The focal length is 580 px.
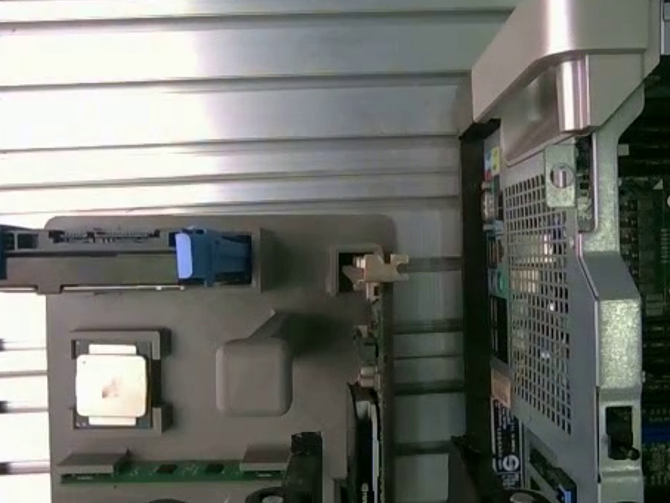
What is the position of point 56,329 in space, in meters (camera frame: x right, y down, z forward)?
(-0.176, 0.049, 0.373)

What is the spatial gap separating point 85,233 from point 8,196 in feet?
0.652

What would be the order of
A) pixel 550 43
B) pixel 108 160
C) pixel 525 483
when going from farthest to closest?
pixel 108 160 > pixel 525 483 > pixel 550 43

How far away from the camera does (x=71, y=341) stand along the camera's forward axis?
1.187 feet

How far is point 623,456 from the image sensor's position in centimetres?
20.2

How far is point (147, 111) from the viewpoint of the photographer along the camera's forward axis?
1.250ft

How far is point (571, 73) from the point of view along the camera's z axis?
0.214 meters

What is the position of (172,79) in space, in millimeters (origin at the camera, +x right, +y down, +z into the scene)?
(-104, -110, 381)

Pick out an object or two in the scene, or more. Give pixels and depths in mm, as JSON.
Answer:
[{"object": "grey holder", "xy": [259, 283], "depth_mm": 332}, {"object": "computer case", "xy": [539, 58], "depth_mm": 217}]

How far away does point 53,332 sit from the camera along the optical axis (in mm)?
373

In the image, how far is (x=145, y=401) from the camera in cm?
35.6

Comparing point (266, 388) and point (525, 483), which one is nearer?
point (266, 388)

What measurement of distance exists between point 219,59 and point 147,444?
25.0 cm

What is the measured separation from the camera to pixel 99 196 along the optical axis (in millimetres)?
381

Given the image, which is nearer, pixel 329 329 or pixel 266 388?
pixel 266 388

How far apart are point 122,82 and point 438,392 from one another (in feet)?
0.938

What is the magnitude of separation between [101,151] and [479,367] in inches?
10.92

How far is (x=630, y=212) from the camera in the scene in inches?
13.92
